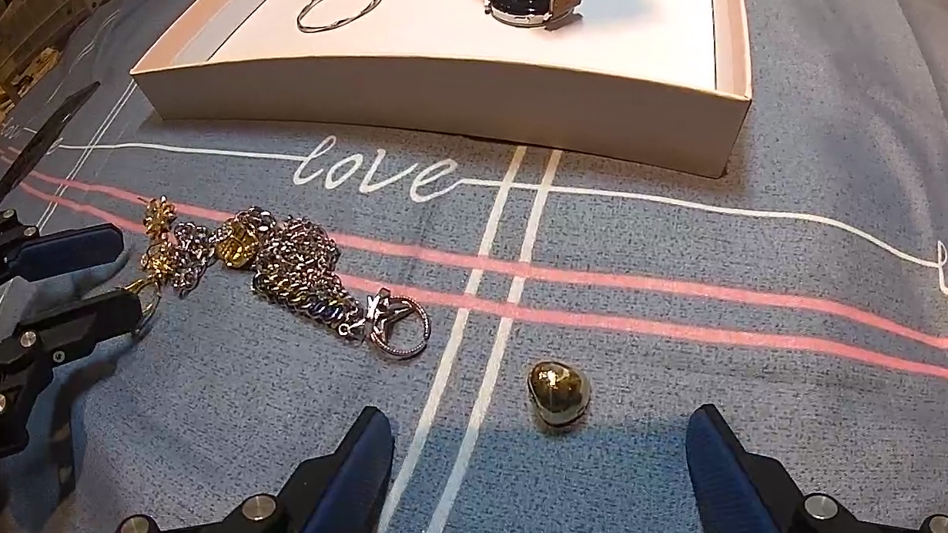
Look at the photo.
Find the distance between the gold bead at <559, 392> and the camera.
11.3 cm.
